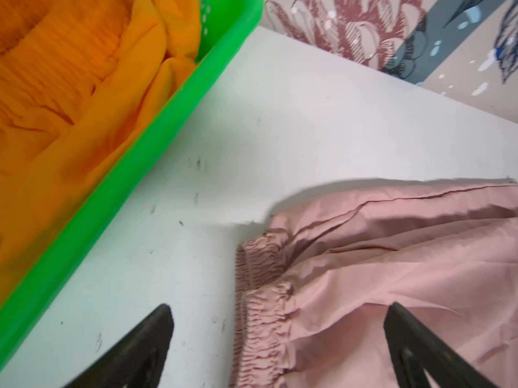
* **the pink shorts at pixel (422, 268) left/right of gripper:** right
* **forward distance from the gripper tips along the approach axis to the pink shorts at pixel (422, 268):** 11.5 cm
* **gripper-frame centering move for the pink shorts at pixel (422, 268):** right by 16.2 cm, then down by 9.4 cm
